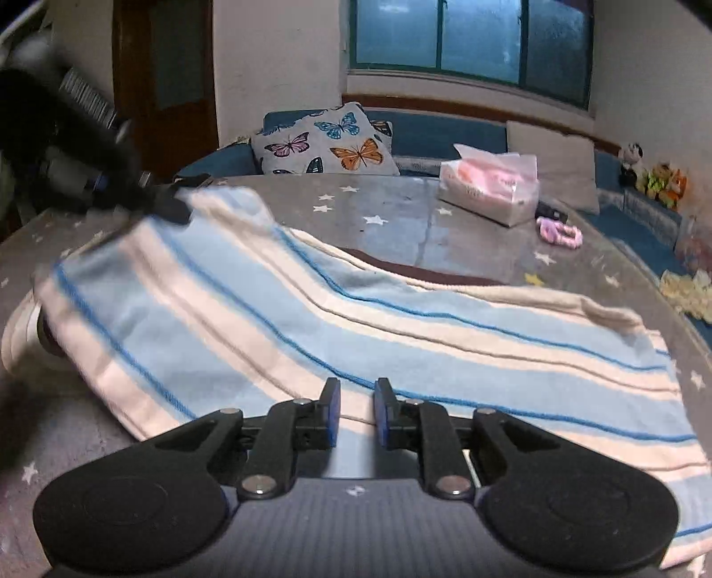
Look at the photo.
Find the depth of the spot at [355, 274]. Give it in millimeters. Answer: Around 244 millimeters.
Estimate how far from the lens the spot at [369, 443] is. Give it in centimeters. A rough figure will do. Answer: The camera is 14 centimeters from the spot at [369, 443].
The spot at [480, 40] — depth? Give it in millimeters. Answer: 1830 millimeters from the camera.
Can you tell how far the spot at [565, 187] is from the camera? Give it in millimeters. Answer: Roughly 1492 millimeters.
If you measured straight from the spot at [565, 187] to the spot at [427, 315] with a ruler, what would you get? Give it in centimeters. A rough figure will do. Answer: Close to 183 centimeters.
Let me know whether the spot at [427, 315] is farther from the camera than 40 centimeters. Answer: no
